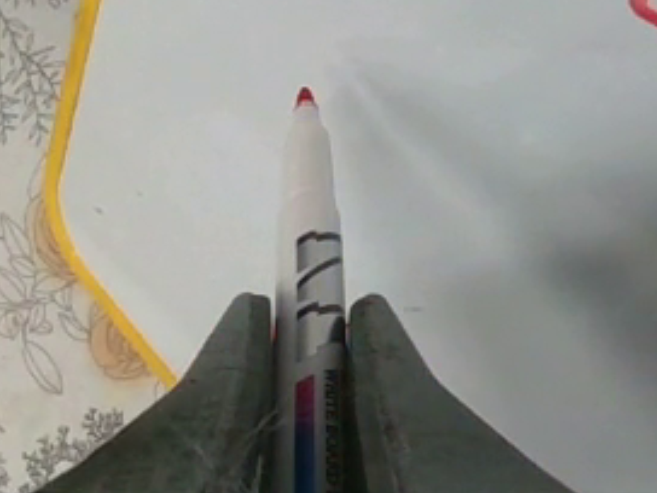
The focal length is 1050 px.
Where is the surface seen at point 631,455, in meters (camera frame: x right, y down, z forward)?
(0.054, 0.037, 0.190)

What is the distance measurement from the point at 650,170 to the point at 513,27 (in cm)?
3.2

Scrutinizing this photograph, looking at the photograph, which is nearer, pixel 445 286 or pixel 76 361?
pixel 445 286

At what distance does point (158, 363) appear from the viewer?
0.983ft

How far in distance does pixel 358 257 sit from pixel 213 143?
46 millimetres

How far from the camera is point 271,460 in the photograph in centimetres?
11.8

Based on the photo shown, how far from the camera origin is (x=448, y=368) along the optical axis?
0.704ft

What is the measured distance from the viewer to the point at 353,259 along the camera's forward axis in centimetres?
22.2

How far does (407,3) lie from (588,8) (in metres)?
0.036

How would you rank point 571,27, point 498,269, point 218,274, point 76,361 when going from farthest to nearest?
point 76,361 > point 218,274 > point 498,269 > point 571,27

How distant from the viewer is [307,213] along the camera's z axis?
0.508 feet

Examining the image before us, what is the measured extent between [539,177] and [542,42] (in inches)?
0.95

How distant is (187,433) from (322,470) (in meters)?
0.026

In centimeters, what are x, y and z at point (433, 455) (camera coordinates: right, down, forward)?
(0.9, 1.8, 8.9)

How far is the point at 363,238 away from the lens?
217mm

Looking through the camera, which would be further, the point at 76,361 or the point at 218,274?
the point at 76,361

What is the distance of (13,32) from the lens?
14.19 inches

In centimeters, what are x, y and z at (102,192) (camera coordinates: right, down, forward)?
(-6.1, -1.5, 28.2)

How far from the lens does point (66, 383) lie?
33.3 centimetres

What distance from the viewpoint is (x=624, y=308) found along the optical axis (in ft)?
0.580

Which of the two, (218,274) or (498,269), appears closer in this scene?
(498,269)

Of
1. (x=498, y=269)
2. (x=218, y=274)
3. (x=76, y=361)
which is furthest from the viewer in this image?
(x=76, y=361)
